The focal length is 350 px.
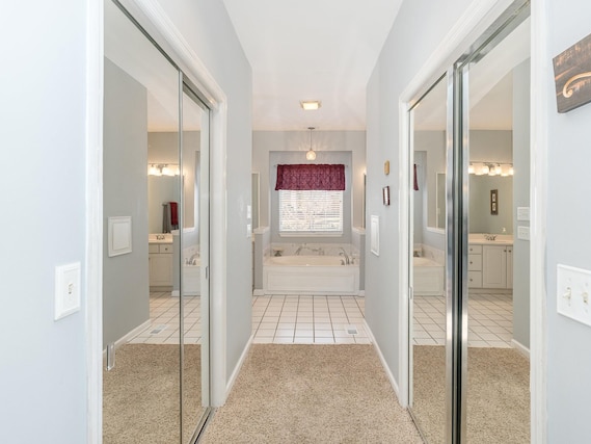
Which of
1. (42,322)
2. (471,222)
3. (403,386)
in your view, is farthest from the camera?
(403,386)

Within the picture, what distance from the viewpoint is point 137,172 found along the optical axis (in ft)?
4.63

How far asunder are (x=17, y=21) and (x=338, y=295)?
16.5 ft

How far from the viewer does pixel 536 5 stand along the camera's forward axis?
875 millimetres

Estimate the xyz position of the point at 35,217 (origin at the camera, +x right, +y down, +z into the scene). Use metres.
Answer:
(-0.56, -0.01, 0.77)

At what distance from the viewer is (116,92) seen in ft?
4.02

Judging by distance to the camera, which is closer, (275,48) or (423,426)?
(423,426)

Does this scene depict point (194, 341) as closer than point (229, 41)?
Yes

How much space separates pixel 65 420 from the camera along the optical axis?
2.84 ft

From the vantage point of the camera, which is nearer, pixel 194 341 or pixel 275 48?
pixel 194 341

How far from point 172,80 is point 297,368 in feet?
7.60

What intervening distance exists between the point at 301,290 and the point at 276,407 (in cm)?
309

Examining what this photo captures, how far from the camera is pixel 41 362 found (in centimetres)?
78

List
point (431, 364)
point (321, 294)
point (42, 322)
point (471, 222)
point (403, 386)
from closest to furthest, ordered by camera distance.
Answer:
point (42, 322), point (471, 222), point (431, 364), point (403, 386), point (321, 294)

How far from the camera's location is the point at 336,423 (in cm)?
214

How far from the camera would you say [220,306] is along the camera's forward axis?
7.58 feet

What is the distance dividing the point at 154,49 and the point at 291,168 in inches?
196

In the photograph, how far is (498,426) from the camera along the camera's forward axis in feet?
4.13

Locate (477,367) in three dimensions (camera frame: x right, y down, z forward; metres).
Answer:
(0.77, 0.61, 1.44)

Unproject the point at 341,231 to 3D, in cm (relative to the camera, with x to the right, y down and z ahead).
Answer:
(86, 18, 650)

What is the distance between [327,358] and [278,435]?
3.64 feet

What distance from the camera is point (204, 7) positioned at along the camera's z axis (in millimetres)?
1969

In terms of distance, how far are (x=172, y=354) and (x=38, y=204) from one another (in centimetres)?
119
